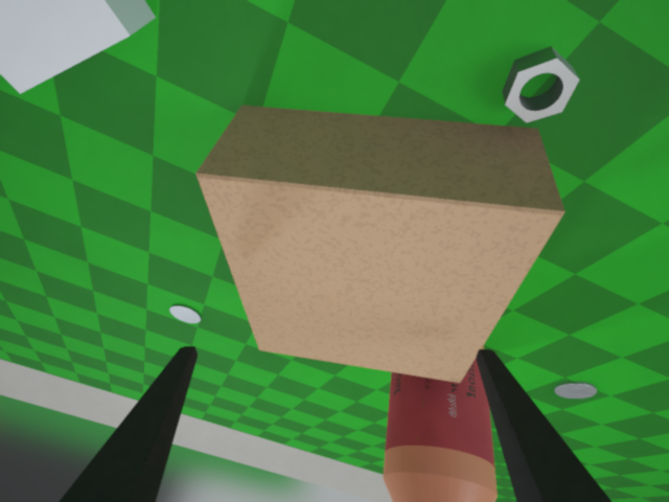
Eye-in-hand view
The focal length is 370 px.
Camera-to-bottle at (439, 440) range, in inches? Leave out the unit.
6.8
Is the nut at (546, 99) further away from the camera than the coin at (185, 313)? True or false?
False.
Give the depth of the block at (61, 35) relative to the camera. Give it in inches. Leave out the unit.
4.3
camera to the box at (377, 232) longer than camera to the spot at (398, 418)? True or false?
False.
